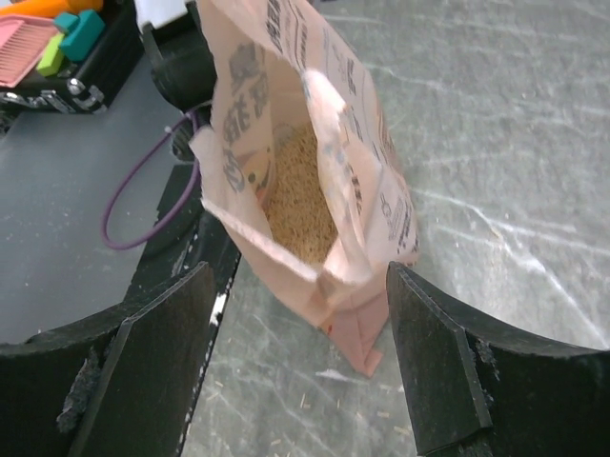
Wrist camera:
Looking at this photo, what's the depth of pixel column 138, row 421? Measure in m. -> 0.086 meters.
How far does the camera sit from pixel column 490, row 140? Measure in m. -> 0.364 meters.
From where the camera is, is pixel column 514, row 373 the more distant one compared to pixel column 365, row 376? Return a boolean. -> False
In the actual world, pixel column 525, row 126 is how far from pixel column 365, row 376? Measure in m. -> 0.280 meters.
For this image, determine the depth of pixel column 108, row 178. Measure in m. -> 0.491 meters.
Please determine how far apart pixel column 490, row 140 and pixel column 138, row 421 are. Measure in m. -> 0.374 meters.
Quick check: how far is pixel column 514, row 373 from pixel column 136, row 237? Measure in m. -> 0.440 meters.
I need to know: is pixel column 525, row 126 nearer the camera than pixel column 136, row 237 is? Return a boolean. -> True
